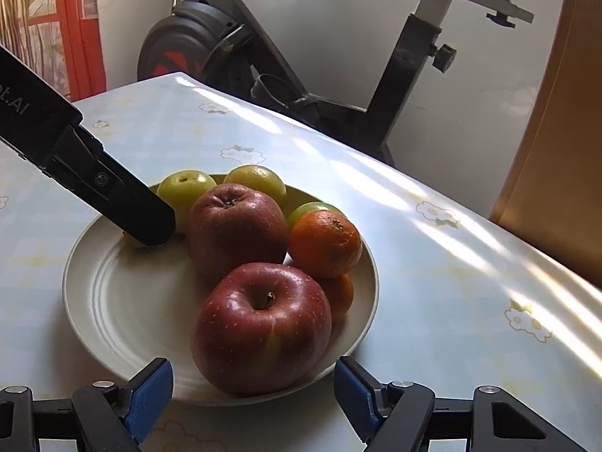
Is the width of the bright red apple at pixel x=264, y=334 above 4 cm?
yes

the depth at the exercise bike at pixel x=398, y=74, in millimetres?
659 mm

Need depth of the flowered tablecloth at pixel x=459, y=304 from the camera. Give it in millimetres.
267 mm

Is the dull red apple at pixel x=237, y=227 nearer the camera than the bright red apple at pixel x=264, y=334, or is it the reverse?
the bright red apple

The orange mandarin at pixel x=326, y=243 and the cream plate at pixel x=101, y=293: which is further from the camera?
the cream plate

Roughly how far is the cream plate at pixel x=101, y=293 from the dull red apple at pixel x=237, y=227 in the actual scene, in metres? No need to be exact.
0.10 m

